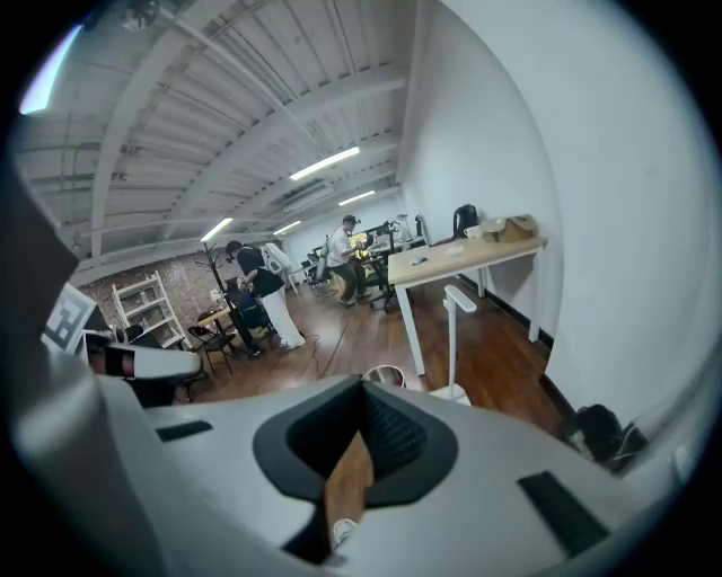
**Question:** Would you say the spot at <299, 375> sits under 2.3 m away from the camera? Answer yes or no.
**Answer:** yes

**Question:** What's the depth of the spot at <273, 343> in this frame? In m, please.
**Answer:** The spot at <273, 343> sits about 2.43 m away.

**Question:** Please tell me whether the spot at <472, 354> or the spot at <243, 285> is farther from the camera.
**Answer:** That would be the spot at <243, 285>.

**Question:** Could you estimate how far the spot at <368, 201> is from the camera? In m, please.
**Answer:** Its depth is about 5.15 m.

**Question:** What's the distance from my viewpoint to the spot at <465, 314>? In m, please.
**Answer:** That's 1.57 m.

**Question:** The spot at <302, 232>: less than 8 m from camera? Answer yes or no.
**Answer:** yes

